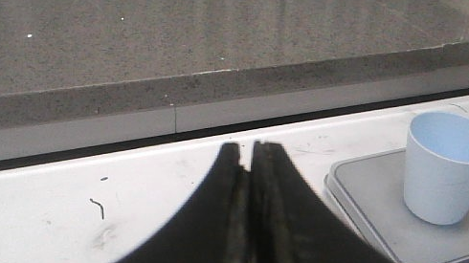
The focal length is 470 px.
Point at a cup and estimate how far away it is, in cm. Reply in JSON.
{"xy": [437, 190], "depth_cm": 40.8}
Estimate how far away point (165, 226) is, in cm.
8.1
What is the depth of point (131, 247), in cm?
44.6
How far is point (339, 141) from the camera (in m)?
0.61
